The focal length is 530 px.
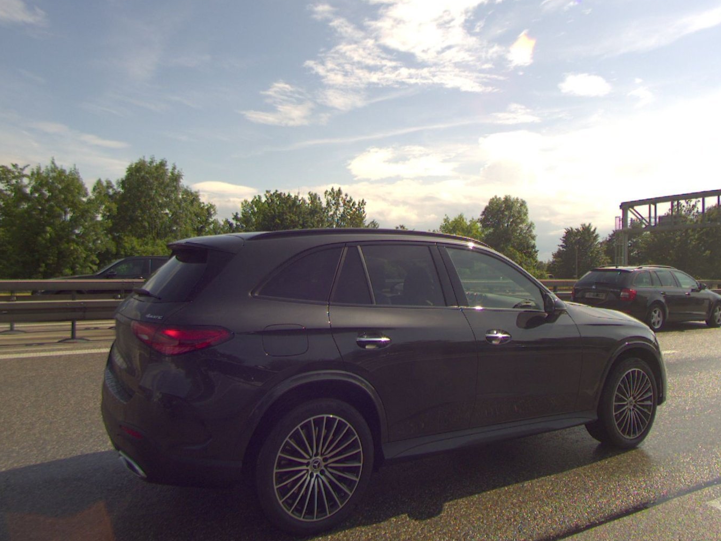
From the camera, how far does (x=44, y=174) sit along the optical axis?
30.3m

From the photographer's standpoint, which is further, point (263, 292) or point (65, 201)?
point (65, 201)

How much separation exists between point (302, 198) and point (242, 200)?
329 inches

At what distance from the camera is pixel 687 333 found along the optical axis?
11215 mm

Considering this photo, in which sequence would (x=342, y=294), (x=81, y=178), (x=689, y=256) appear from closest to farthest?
(x=342, y=294)
(x=81, y=178)
(x=689, y=256)

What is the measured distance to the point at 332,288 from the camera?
4.39 metres

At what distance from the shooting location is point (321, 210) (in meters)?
41.6

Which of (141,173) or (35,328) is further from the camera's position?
(141,173)

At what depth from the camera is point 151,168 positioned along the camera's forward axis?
1422 inches

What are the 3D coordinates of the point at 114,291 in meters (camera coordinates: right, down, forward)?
(-1.20, 0.10, 2.55)

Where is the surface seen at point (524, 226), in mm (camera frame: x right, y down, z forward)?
(15800, -4126, 51317)

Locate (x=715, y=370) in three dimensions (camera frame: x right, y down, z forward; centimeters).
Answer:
(485, 131, 741)

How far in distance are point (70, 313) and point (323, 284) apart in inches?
82.9

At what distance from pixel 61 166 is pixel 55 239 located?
425 cm

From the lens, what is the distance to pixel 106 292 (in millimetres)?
2573

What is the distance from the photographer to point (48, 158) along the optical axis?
3053 cm

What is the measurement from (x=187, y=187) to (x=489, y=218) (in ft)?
92.9

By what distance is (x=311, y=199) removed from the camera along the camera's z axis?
1616 inches

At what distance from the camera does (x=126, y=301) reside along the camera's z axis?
2528 mm

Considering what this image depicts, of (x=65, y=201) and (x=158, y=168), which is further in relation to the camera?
(x=158, y=168)

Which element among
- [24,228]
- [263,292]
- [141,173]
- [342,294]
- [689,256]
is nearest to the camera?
[263,292]

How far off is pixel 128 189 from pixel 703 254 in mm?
66262

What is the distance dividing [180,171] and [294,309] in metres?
38.6
